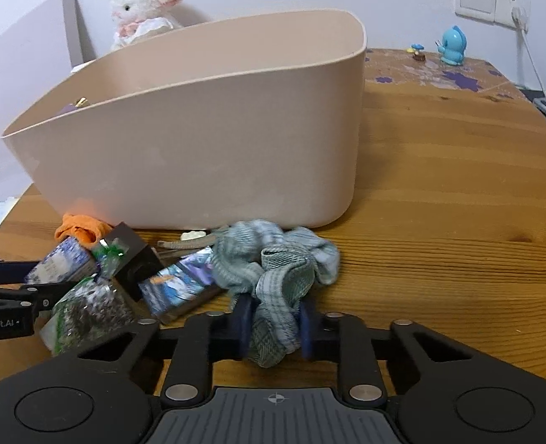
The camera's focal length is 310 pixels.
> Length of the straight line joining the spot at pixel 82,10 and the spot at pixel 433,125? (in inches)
Approximately 29.5 inches
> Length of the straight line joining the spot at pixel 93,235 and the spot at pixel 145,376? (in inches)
Approximately 7.4 inches
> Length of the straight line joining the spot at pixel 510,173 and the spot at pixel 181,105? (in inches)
Approximately 10.8 inches
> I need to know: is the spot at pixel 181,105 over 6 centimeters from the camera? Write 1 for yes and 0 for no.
1
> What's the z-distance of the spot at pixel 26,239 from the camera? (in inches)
Approximately 10.5 inches
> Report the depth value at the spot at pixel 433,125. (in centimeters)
Approximately 28.8 centimeters
